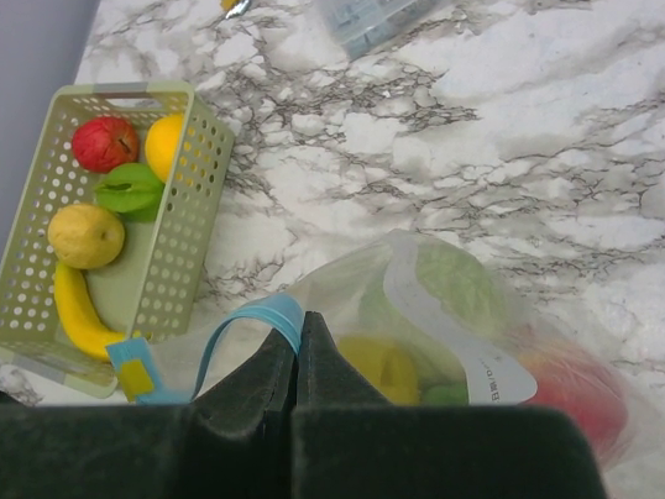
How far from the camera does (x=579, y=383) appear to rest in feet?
1.059

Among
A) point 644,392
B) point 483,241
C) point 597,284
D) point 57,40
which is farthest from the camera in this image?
point 57,40

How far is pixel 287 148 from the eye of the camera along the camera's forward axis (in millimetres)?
490

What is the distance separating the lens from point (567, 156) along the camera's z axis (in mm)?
380

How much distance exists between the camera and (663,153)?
0.354m

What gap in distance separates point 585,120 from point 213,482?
414 mm

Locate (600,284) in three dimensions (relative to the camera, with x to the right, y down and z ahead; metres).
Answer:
(0.193, 0.026, 0.351)

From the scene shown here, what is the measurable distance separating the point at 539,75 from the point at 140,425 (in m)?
0.442

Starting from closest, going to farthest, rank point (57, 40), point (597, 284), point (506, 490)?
point (506, 490) < point (597, 284) < point (57, 40)

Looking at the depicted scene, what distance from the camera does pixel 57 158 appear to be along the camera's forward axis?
539mm

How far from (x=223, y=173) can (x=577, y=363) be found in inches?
14.50

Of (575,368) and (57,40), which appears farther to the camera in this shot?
(57,40)

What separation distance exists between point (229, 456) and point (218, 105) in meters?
0.542

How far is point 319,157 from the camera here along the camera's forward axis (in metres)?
0.471

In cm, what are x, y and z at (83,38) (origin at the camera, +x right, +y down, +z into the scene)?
(-36.1, -30.5, 69.7)

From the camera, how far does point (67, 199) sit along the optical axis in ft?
1.816

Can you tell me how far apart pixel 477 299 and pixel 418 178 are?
0.123 meters

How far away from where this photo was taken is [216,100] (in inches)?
21.41

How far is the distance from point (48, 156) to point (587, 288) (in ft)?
1.797

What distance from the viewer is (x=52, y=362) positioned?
1.498 feet

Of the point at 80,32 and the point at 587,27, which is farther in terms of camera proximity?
the point at 80,32

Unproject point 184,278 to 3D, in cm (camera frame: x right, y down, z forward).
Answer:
(-14.5, 2.9, 47.3)

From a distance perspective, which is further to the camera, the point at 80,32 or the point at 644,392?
the point at 80,32
